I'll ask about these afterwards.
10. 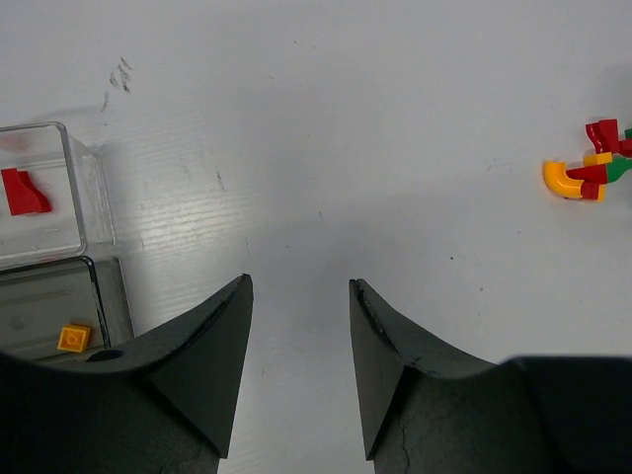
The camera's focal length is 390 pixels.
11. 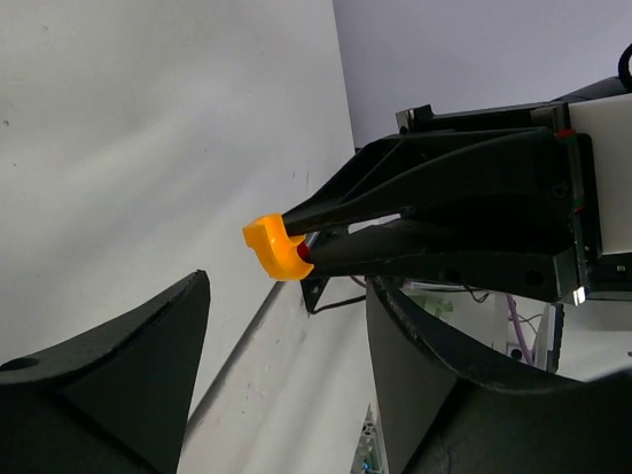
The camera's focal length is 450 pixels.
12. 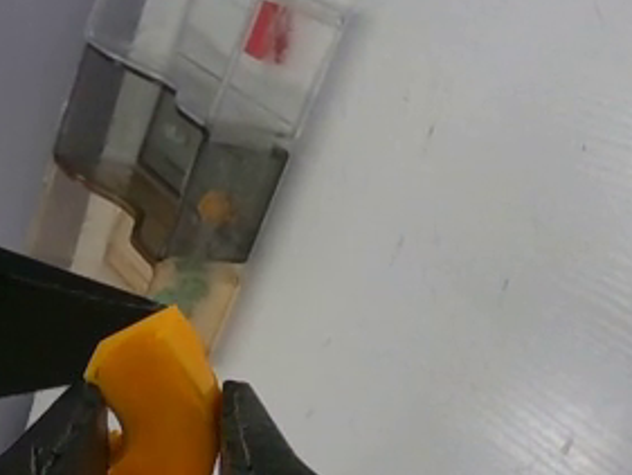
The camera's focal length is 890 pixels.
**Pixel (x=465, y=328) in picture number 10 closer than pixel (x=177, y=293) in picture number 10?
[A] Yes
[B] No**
B

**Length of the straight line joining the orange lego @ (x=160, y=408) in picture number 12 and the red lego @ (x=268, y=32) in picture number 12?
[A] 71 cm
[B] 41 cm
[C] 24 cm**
B

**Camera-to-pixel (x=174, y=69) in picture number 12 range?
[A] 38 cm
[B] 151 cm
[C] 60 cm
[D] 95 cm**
C

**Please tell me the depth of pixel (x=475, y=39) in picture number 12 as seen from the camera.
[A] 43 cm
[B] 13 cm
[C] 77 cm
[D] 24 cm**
A

